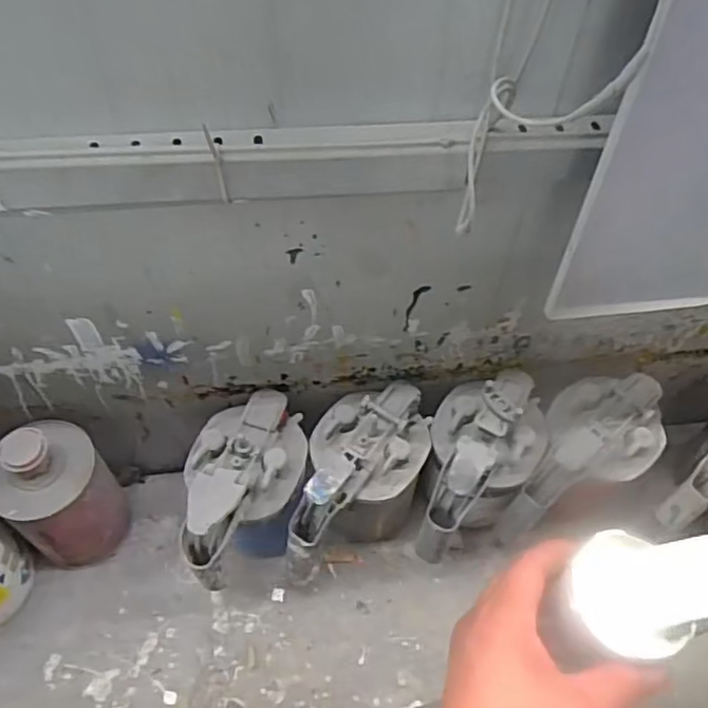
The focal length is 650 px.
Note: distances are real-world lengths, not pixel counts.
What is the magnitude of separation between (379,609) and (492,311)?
1.095 feet

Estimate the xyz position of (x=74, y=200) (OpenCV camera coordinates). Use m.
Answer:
(-0.173, -0.095, 0.399)

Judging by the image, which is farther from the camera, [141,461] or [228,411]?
[141,461]

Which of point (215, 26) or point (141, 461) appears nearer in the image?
point (215, 26)

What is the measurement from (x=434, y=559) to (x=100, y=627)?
13.66 inches

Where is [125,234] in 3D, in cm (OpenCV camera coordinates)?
(-16.0, -8.4, 45.2)

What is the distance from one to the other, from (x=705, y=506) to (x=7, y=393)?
0.69 m

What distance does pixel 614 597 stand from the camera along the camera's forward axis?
12.95 inches

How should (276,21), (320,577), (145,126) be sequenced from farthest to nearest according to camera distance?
(320,577) → (145,126) → (276,21)

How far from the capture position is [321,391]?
667 mm

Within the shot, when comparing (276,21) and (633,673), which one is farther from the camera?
(276,21)

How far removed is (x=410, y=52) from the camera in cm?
38.4

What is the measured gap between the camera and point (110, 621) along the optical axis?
663 mm

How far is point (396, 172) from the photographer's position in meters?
0.43

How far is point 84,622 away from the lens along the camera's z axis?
65.9 centimetres

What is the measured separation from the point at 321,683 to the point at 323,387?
0.29 m

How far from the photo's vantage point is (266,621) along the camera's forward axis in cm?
67.0

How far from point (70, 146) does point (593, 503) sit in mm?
641

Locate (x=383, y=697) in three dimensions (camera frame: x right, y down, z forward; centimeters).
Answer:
(2.8, 33.7, 63.3)

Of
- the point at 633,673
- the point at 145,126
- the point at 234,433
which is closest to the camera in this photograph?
the point at 633,673

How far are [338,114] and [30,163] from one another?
187mm

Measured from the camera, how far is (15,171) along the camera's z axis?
1.254 feet

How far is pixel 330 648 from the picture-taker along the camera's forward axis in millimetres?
653
